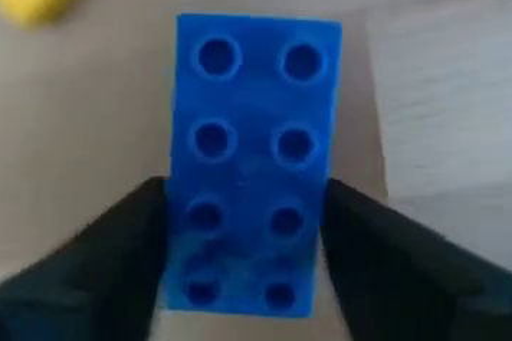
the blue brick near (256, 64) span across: 3 centimeters
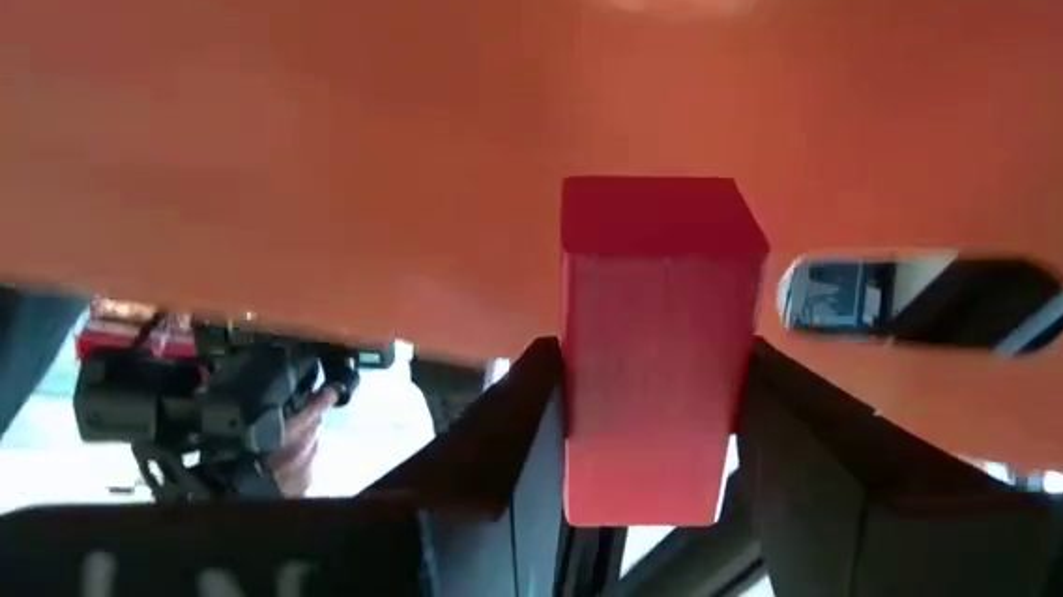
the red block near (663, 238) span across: 3 centimeters
